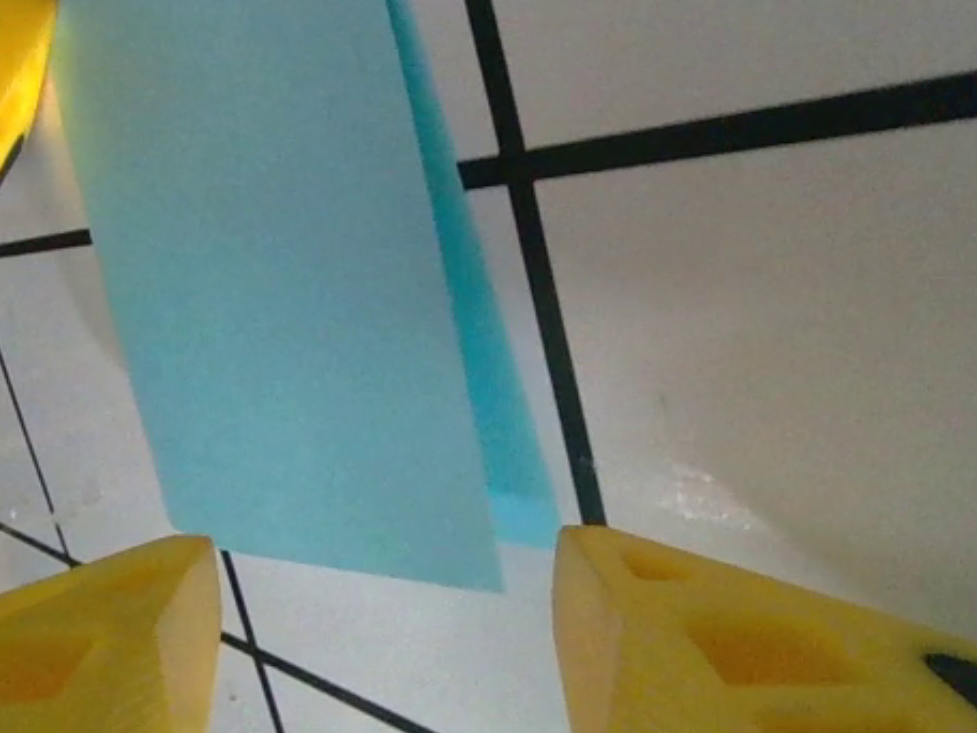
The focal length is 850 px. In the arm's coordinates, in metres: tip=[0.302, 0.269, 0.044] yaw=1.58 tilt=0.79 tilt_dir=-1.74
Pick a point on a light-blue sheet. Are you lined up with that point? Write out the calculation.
Light-blue sheet: pixel (305, 309)
Going straight down, the gripper lands at: (547, 460)
Gap right in the image ~ -0.048 m
Gap up in the image ~ 0.010 m
Image right, in the arm's axes = (cos(yaw), sin(yaw)) = (cos(1.58), sin(1.58)) = (-0.009, 1.000)
Image up, in the arm's axes = (-sin(yaw), cos(yaw)) = (-1.000, -0.009)
Move = gap right * image right + gap up * image up = -0.048 * (-0.009, 1.000) + 0.010 * (-1.000, -0.009) = (-0.010, -0.048) m
Goal = tip + move = (0.302, 0.269) + (-0.010, -0.048) = (0.292, 0.221) m
Length of the move = sqrt((-0.010)**2 + (-0.048)**2) = 0.049 m
Lined up (within 0.02 m)? 0.049 >= 0.02, so no
